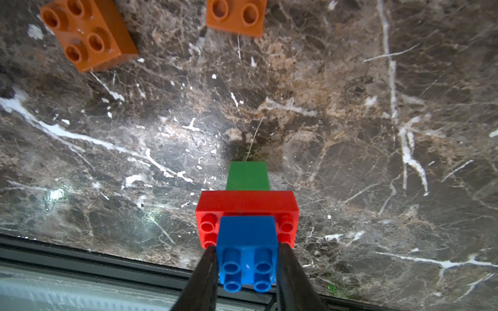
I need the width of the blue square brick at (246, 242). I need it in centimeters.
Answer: That'd be about 3.0 cm.
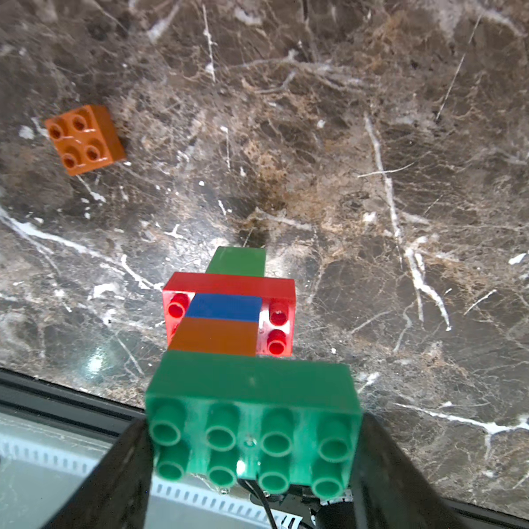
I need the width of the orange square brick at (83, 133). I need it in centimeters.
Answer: That'd be about 3.6 cm.
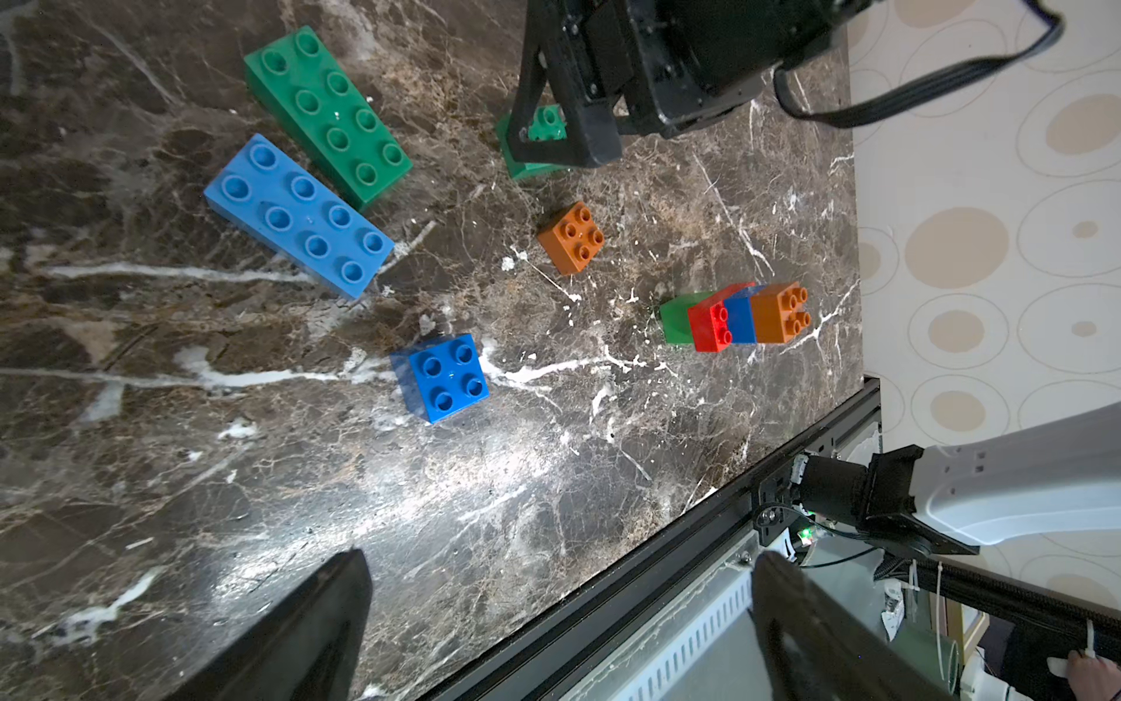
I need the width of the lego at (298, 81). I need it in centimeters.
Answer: That'd be about 3.4 cm.
